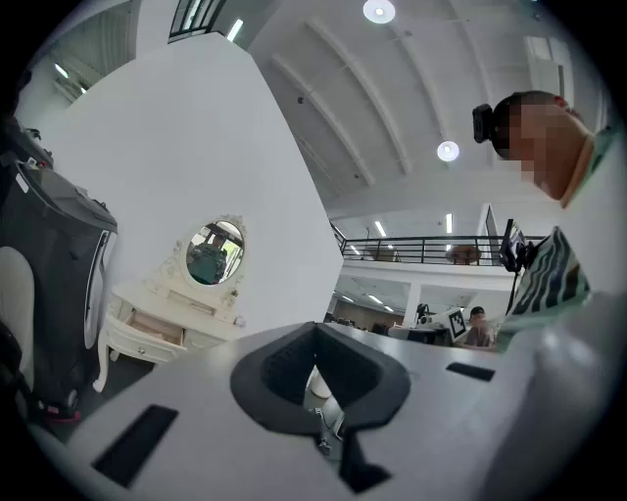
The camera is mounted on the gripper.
(1) Report the depth value at pixel <444, 297>. In m, please. Reply in plain English.
Solution: The depth is 2.92 m.
(2) camera to pixel <307, 155> distance pls
In m, please. Reply in plain English.
Solution: Maybe 4.62 m.
(3) Seen from the camera, which is farther off, pixel <396, 195> or pixel <326, 274>? Reply in plain English.
Solution: Pixel <396, 195> is the farther one.
(4) Depth estimate for pixel <368, 239>, please. In m, please. Reply in plain English.
Solution: Somewhere near 4.29 m.
(5) Check which of pixel <433, 223> and pixel <296, 184> is farther from the camera. Reply in plain English.
Solution: Pixel <433, 223>, by depth.
(6) For the log: distance between pixel <433, 223> and pixel <326, 274> in m? Reply in plain English.
Solution: Estimated: 4.91 m.
